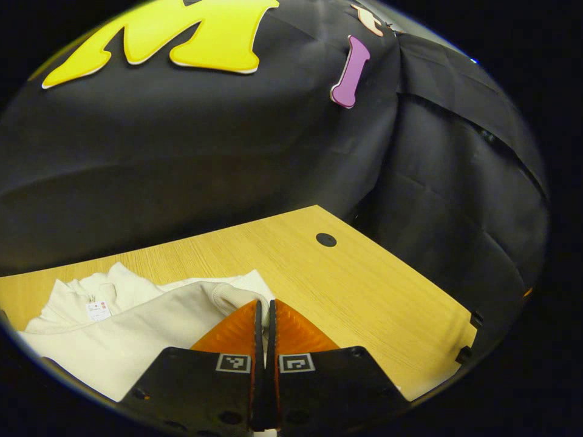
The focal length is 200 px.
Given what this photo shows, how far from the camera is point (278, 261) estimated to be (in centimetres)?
32.8

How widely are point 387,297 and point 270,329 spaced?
11.72 inches

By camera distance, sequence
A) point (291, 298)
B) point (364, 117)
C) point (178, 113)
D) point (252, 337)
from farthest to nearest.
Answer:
point (364, 117)
point (291, 298)
point (178, 113)
point (252, 337)

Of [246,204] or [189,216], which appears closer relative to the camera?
[189,216]

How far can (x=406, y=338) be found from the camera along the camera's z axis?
0.23 m

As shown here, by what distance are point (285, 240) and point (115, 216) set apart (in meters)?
0.32

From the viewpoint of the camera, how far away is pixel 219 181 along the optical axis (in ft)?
1.04

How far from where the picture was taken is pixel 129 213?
8.80 inches

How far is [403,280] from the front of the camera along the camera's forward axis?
354 mm

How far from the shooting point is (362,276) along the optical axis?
34.1 centimetres

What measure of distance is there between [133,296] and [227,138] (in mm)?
305

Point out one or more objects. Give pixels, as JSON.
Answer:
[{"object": "sleeve", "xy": [221, 297]}, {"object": "neck tag", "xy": [96, 309]}]

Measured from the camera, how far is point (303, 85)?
11.70 inches

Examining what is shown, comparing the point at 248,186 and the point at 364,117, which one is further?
the point at 364,117

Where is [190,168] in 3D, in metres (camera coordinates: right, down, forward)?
(-0.154, -0.090, 0.263)

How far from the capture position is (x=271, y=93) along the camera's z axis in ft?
0.88

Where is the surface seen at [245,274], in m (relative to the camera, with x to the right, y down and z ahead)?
(-0.071, 0.098, 0.285)

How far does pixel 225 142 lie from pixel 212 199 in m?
0.12
